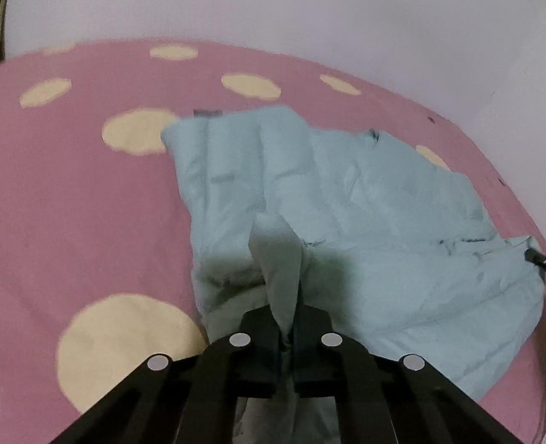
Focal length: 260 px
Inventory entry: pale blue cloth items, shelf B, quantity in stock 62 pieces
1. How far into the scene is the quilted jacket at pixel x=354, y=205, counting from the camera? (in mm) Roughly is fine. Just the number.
230
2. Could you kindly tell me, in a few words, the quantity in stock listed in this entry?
62 pieces
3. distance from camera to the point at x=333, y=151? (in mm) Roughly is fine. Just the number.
269
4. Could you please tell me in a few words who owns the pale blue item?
Can't tell from the photo
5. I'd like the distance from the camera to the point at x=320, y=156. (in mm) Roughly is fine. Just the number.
261
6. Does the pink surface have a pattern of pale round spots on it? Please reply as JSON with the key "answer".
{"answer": "yes"}
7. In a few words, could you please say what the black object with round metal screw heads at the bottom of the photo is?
A gripper
